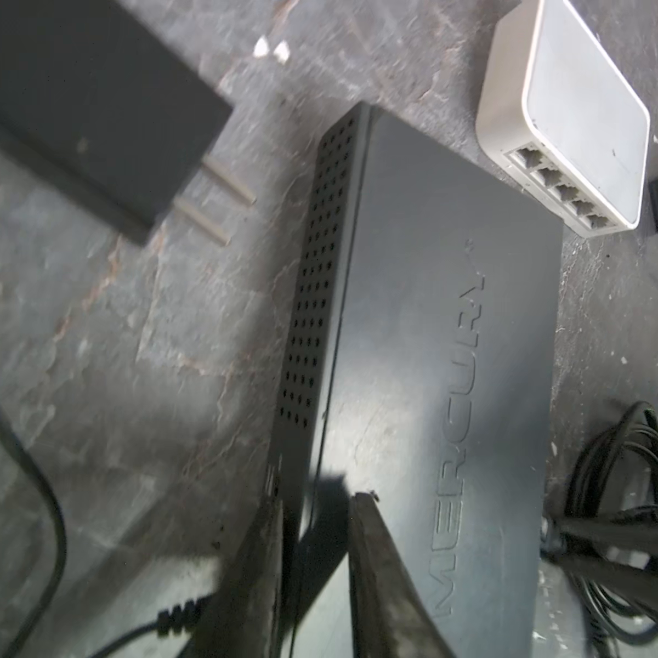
| end effector tip to the power adapter near (59,76) distance | 0.11 meters |
| fingertips to the white box near (564,117) | 0.18 meters |
